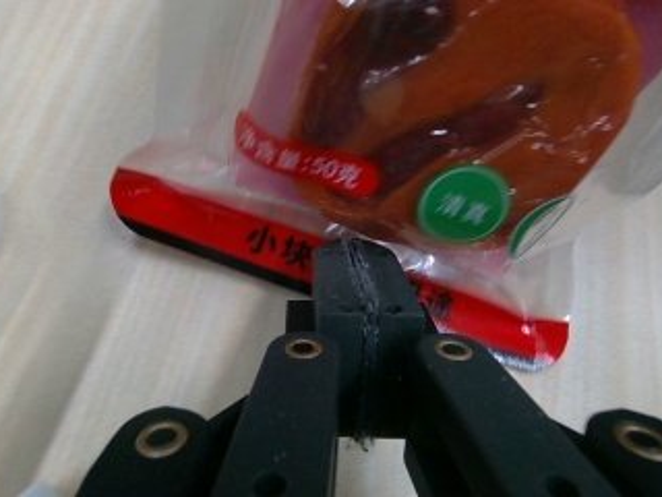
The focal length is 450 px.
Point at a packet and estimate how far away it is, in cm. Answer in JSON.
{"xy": [433, 127], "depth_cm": 8.6}
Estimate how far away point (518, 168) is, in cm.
8.7
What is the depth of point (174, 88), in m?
0.13
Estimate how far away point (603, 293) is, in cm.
12.4
